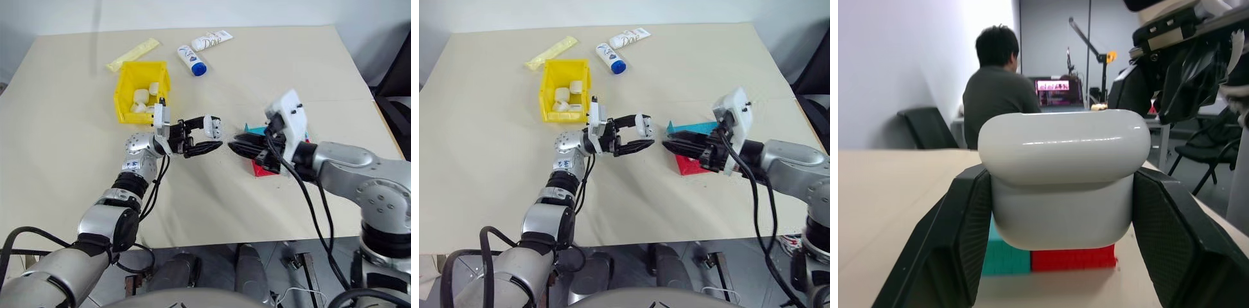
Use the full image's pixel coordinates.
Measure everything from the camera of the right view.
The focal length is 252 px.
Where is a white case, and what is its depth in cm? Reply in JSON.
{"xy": [1063, 173], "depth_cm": 7.7}
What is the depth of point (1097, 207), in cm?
8.4
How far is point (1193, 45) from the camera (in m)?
0.144
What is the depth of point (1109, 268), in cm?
24.9
